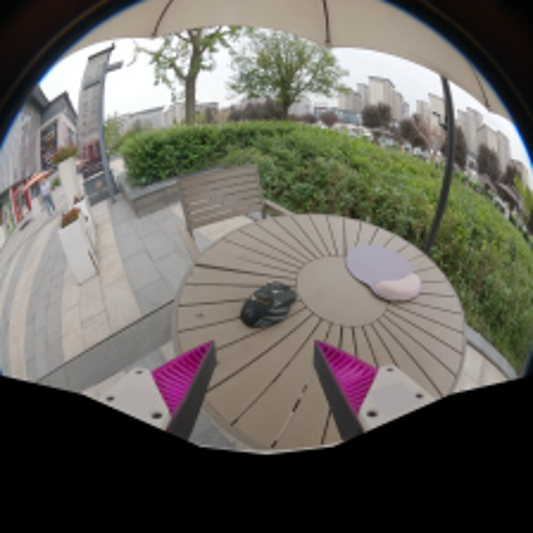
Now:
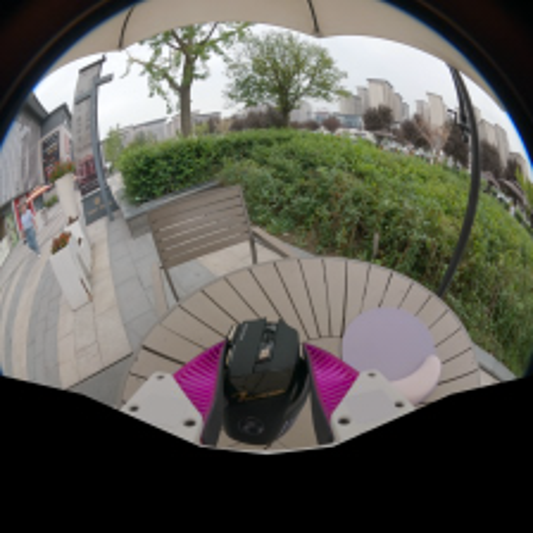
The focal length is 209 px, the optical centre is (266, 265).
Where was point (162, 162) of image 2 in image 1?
[169, 147]
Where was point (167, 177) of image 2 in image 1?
[173, 161]
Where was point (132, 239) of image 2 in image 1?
[136, 218]
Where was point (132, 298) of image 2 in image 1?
[140, 269]
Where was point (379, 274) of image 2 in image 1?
[368, 228]
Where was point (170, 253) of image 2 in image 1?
[194, 216]
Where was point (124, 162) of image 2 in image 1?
[133, 146]
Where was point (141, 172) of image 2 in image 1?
[148, 155]
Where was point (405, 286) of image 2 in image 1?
[389, 236]
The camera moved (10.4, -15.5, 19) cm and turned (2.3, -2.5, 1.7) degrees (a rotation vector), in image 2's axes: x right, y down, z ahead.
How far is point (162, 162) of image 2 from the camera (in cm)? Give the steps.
Match in image 1: (169, 147)
Lens distortion: too large to triangulate
Estimated depth ≈ 256.1 cm
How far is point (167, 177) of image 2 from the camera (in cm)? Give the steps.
Match in image 1: (173, 161)
Lens distortion: too large to triangulate
Estimated depth ≈ 275.1 cm
